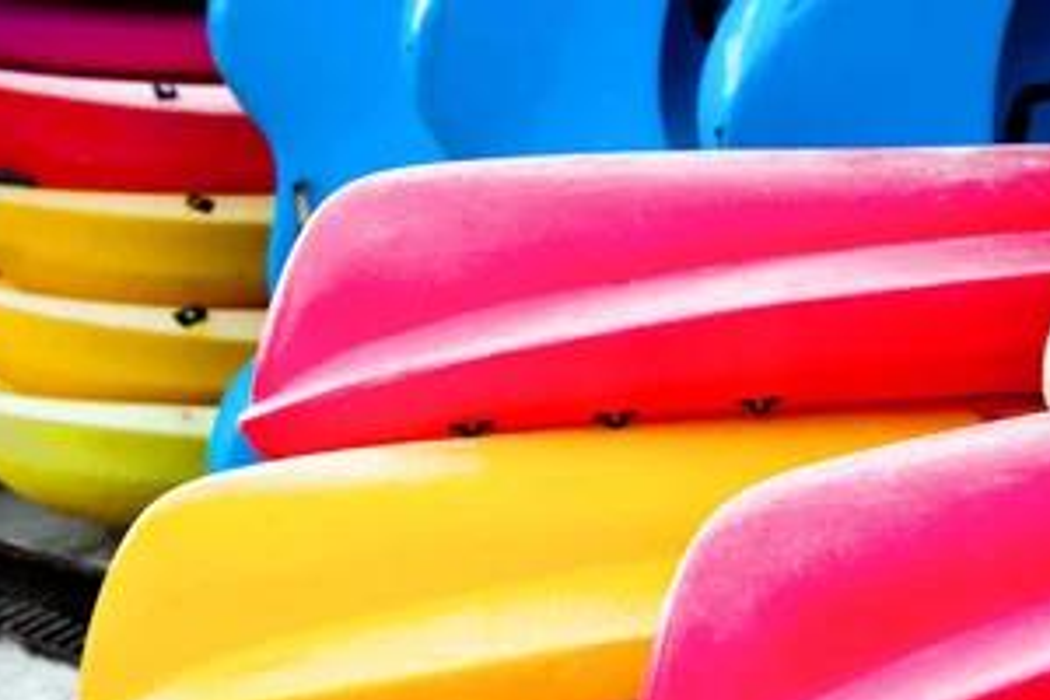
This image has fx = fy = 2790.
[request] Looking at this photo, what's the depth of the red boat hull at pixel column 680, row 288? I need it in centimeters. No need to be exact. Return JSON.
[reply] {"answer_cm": 347}
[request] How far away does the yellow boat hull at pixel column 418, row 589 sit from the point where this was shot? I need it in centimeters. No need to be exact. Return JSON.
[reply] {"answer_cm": 334}
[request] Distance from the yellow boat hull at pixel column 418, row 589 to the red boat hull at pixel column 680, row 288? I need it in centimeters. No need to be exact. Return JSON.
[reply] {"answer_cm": 51}
